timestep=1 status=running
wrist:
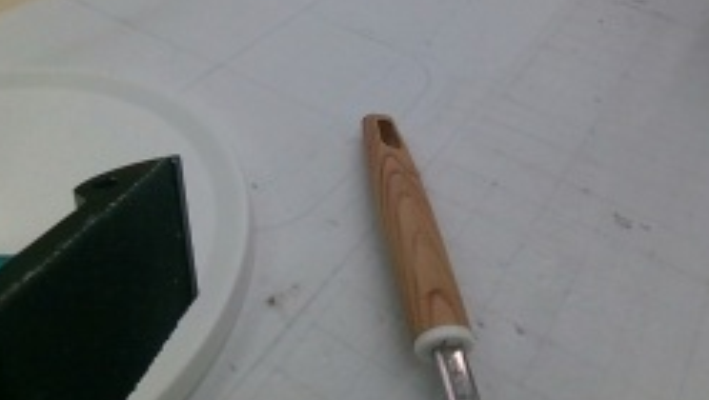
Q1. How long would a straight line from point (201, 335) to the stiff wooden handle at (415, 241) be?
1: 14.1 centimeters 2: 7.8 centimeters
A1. 2

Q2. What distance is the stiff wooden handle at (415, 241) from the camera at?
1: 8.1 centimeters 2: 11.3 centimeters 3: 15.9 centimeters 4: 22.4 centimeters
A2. 4

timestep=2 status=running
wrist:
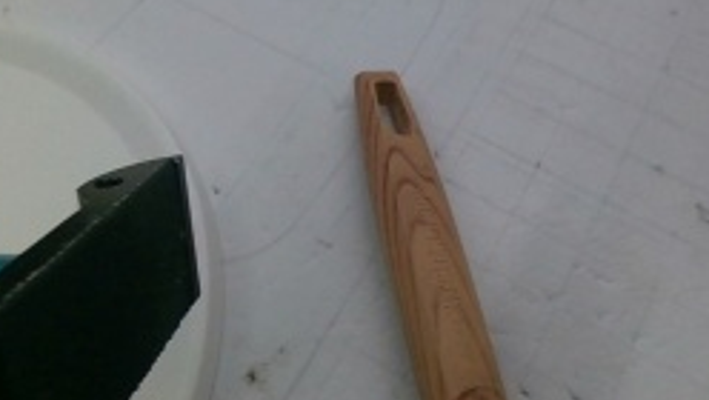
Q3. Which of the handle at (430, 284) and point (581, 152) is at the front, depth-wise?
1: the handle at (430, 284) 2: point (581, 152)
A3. 1

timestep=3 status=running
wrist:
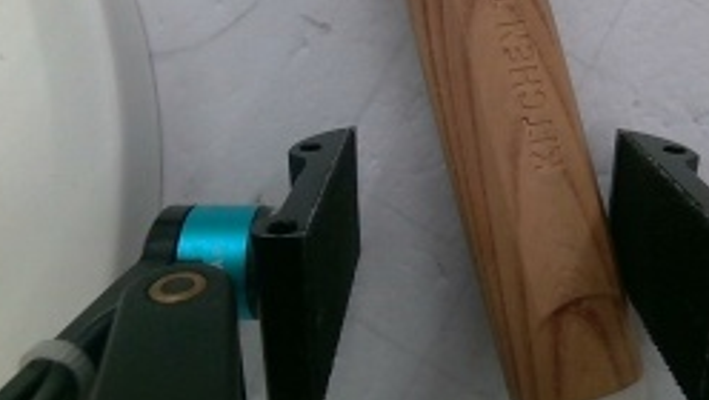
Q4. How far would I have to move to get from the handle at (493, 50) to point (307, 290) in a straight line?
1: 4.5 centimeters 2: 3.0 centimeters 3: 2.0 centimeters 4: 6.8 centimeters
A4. 1

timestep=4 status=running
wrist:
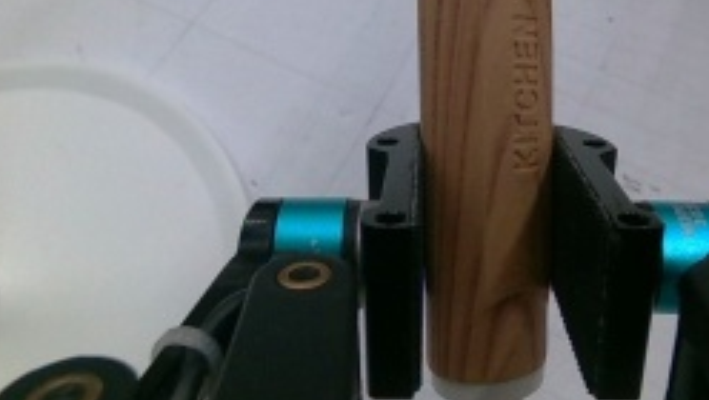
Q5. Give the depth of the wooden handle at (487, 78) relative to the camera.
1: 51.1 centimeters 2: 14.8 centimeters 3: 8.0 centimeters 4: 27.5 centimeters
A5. 3

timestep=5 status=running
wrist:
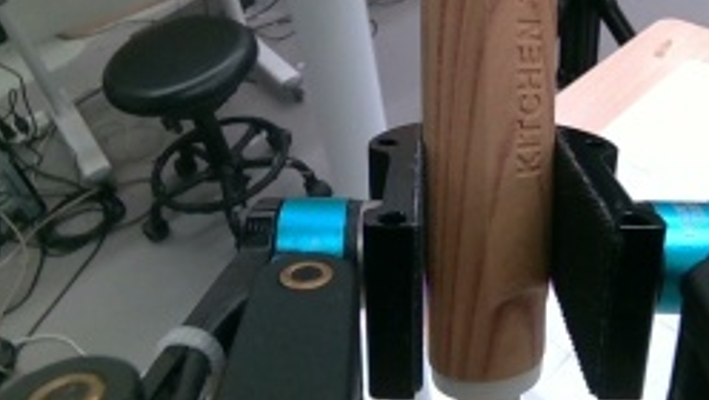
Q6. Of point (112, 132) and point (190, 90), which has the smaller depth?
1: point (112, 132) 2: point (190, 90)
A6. 2

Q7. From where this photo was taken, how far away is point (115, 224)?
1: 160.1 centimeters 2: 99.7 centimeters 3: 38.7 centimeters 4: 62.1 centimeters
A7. 1

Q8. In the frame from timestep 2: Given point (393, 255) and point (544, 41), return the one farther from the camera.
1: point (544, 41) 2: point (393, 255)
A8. 1

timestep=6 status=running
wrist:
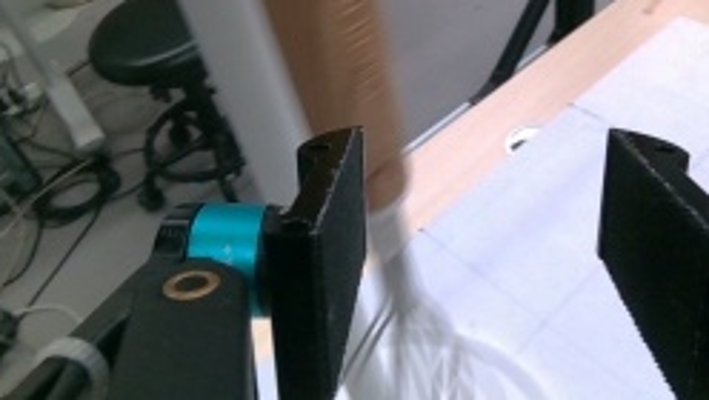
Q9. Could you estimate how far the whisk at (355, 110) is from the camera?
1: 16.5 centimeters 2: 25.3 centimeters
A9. 1

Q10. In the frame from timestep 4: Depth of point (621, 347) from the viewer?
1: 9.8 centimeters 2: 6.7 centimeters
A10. 2

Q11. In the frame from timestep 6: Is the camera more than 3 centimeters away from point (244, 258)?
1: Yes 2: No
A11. 1

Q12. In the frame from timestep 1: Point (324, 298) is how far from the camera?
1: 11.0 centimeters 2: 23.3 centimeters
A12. 2

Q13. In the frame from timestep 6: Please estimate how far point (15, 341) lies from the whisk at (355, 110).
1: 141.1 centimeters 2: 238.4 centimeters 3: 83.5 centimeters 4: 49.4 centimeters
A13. 1

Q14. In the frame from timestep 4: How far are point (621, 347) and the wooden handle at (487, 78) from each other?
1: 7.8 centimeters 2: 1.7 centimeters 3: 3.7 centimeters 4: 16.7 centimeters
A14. 3

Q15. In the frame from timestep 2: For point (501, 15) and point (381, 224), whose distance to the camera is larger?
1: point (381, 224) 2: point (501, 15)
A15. 2

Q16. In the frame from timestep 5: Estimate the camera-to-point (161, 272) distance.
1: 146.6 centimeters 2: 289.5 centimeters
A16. 1

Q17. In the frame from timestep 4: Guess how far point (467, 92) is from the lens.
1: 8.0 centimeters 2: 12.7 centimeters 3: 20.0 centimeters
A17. 1

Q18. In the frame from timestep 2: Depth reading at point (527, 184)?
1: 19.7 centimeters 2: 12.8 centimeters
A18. 1

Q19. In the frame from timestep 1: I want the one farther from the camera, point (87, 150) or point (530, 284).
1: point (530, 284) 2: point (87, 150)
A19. 2

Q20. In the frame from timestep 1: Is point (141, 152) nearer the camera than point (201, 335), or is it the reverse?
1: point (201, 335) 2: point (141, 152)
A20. 1

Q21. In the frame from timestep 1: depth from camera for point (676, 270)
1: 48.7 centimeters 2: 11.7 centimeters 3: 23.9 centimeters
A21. 3

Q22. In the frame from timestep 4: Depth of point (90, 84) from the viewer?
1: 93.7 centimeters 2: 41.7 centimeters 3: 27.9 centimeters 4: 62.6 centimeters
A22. 3

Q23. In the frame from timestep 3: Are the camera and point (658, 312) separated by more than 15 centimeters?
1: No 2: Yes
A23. 1

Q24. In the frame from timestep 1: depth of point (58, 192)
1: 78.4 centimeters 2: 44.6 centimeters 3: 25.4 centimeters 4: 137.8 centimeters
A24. 3

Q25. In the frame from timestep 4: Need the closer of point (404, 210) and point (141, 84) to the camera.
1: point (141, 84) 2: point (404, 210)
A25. 2

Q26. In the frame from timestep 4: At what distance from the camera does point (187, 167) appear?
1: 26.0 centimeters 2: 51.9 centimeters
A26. 1

